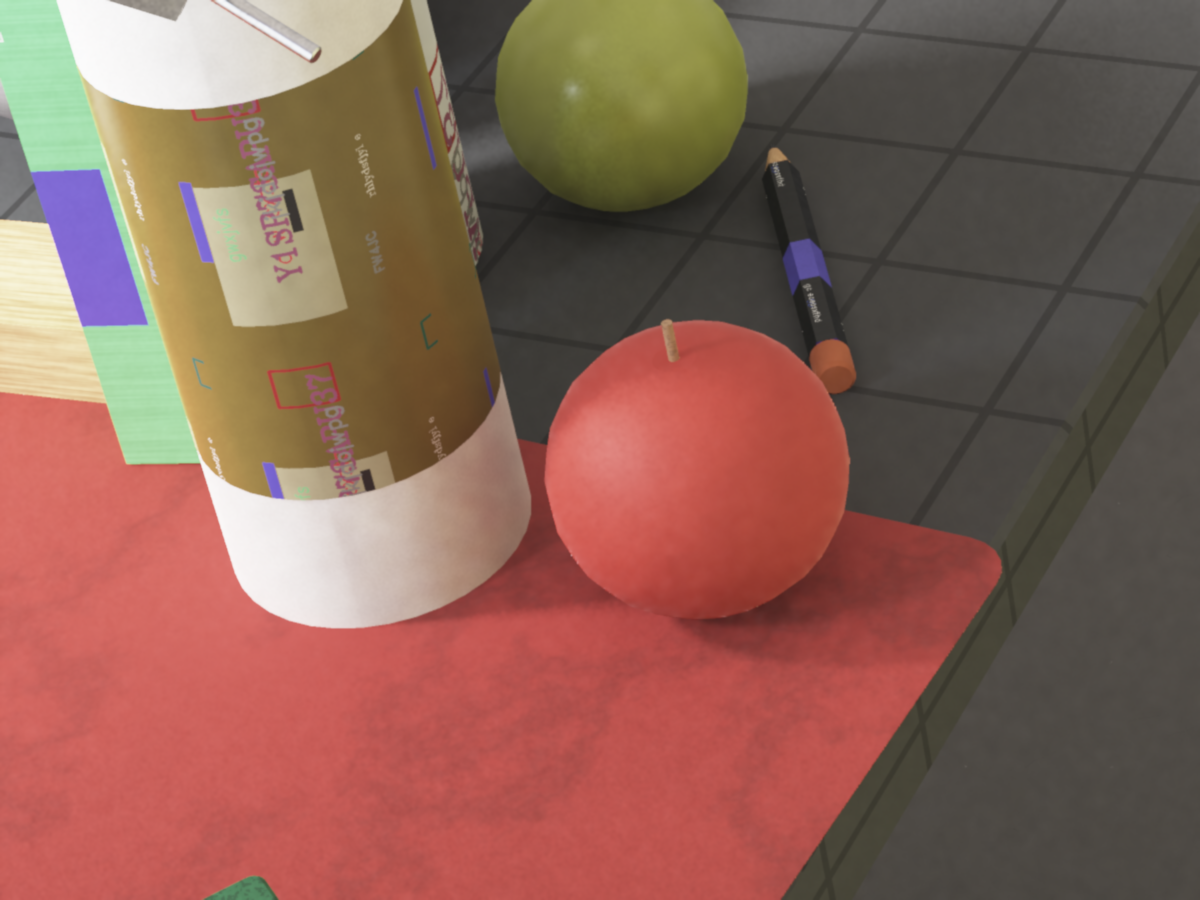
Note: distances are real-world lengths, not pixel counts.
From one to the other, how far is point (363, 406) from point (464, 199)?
14.6cm

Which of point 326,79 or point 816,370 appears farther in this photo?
point 816,370

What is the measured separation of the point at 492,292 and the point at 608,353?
141mm

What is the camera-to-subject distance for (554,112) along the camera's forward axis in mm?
967

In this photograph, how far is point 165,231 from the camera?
2.692ft

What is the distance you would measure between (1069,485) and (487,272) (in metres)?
0.181

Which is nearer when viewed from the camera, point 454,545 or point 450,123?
point 454,545

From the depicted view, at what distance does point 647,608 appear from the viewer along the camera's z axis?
0.844 metres

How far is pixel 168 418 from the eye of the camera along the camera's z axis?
0.937 meters

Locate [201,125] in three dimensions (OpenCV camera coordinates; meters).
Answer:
(-0.087, -0.071, 0.795)

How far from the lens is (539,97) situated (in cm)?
96.8

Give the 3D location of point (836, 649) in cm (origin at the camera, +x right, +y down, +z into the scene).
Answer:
(5.5, 4.6, 84.5)

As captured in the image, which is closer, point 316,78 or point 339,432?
point 316,78

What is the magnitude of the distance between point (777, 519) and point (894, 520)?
2.44 inches

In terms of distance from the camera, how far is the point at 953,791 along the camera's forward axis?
2.028 meters

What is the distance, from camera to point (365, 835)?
0.823m

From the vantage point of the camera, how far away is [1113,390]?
91.8cm
